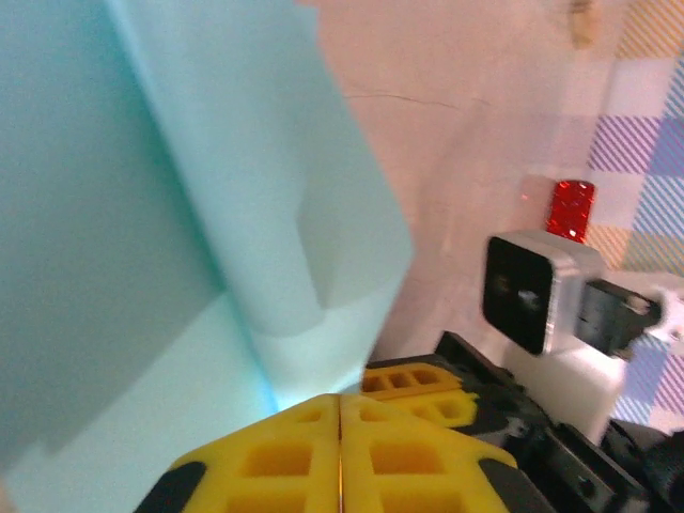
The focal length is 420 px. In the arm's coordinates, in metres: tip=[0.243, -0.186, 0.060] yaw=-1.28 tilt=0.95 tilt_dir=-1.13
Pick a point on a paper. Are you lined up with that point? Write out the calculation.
Paper: pixel (160, 215)
Where the gripper would land if lowered straight down: (206, 352)
Error right in the picture: about -0.009 m
Error up in the picture: about 0.041 m
Picture right, in the arm's axes = (cos(yaw), sin(yaw)) = (cos(-1.28), sin(-1.28)) = (0.287, -0.958)
Picture up, in the arm's axes = (-sin(yaw), cos(yaw)) = (0.958, 0.287)
Move = error right * picture right + error up * picture up = -0.009 * (0.287, -0.958) + 0.041 * (0.958, 0.287) = (0.037, 0.020) m
Target = tip + move = (0.243, -0.186) + (0.037, 0.020) = (0.280, -0.166) m
Distance to move = sqrt(0.037^2 + 0.020^2) = 0.042 m
Lined up (within 0.02 m)? 0.042 >= 0.02, so no
